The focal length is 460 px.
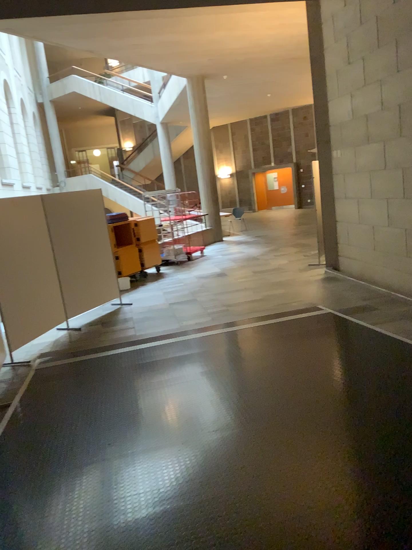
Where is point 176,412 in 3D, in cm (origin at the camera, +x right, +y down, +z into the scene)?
(-23, 102, 334)

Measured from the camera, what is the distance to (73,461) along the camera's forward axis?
9.36 ft

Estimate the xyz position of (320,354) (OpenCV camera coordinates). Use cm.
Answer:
(104, 74, 418)

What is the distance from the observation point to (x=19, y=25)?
10.7 ft

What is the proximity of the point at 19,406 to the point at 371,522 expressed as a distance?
10.5ft

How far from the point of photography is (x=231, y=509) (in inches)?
86.3

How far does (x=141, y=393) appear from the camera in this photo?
381 centimetres

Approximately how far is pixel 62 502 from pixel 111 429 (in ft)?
2.61

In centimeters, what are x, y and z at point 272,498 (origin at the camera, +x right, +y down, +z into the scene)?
(32, 110, 222)

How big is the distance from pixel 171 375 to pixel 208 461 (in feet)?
4.99

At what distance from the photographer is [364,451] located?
2.54 meters

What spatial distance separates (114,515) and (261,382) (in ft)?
5.59

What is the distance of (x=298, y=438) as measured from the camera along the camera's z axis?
9.03 feet

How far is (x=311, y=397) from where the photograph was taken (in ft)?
10.8

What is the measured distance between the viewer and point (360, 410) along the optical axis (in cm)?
299

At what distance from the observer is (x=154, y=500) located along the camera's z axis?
234cm
